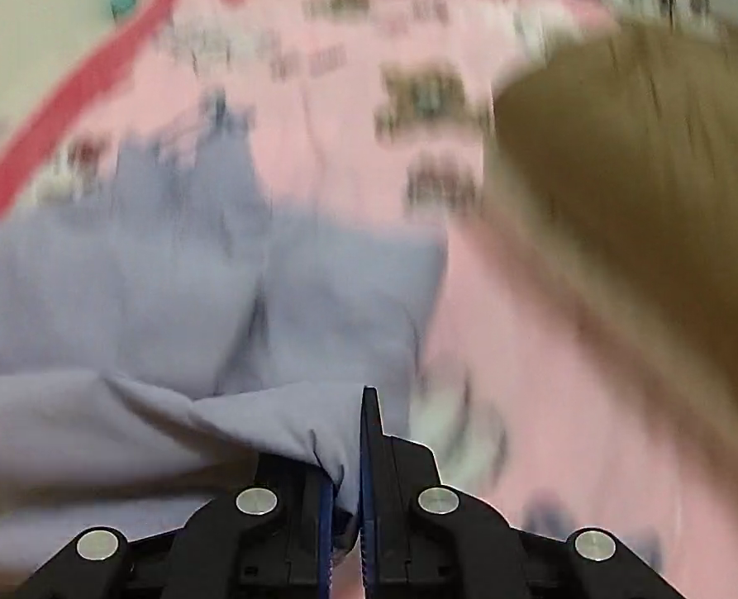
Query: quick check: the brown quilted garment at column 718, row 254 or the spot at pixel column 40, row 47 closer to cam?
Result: the brown quilted garment at column 718, row 254
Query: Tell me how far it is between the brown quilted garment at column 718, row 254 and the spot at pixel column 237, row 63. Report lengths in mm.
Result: 832 mm
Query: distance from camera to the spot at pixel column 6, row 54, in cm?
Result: 88.5 cm
